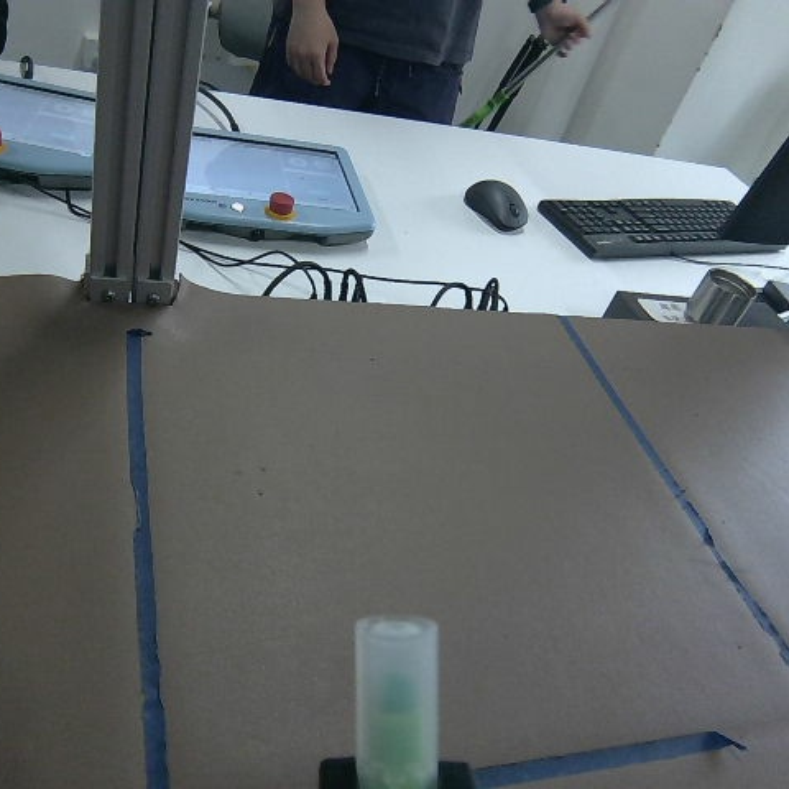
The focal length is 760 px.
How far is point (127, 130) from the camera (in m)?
0.490
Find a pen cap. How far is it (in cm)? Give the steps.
Pixel: (396, 648)
Opposite edges: (357, 702), (436, 702)
Span in pixels = 436 - 357 = 79 px
Actual span ≈ 1.6 cm
Depth = focal length × actual span / span in pixels = 760 × 1.6 / 79 = 15.4 cm
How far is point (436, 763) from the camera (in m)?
0.153
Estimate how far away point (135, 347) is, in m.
0.556
